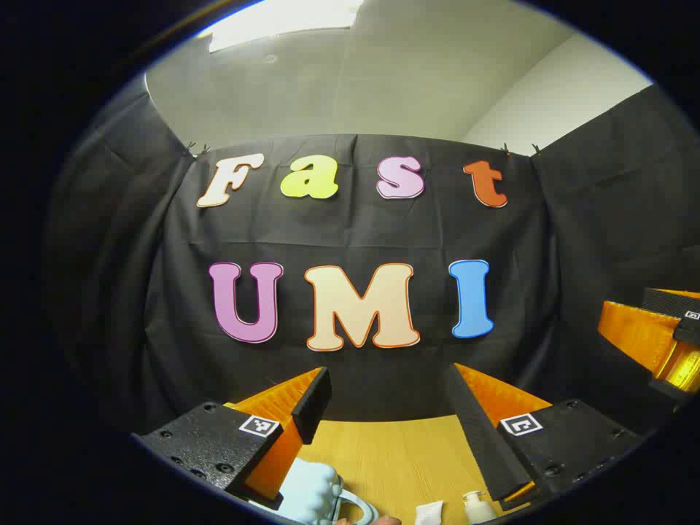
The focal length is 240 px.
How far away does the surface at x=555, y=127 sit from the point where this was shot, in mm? Approximately 825 mm.
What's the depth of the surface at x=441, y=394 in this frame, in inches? Approximately 24.0 in.
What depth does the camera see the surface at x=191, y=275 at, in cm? Approximately 78.2 cm.
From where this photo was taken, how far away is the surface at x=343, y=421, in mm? Approximately 623 mm.
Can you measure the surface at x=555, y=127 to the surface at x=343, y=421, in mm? Approximately 2158 mm.
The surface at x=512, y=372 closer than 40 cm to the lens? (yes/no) No.
